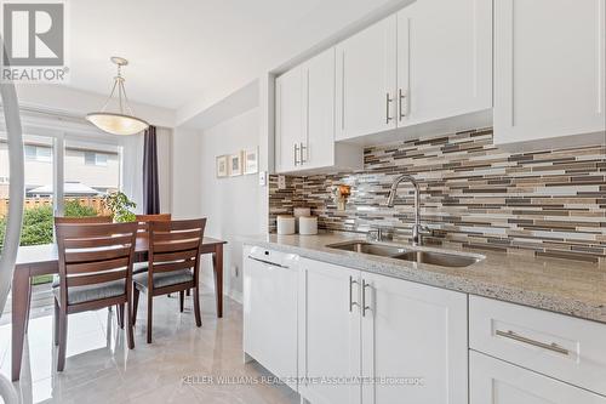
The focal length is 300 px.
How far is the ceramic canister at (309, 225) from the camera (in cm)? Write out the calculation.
Opposite edges: (298, 225), (318, 225)
Real size ≈ 14.2 cm
Size in pixels = 318 - 298 = 20 px
Distance = focal length × real size / size in pixels = 300 × 14.2 / 20 = 213.0 cm
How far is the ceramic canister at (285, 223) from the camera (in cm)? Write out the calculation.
Opposite edges: (285, 215), (285, 235)
Real size ≈ 14.9 cm
Size in pixels = 235 - 215 = 20 px
Distance = focal length × real size / size in pixels = 300 × 14.9 / 20 = 223.5 cm
